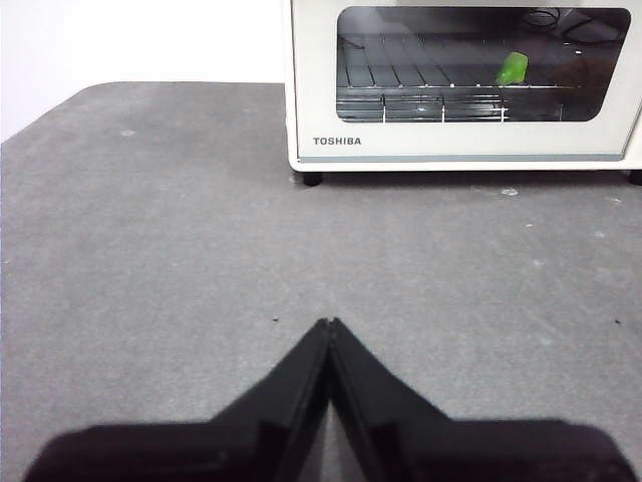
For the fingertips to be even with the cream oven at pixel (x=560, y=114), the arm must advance 0.286 m.
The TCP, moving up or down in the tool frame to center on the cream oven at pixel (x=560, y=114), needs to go 0.036 m up.
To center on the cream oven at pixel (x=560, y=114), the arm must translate right.
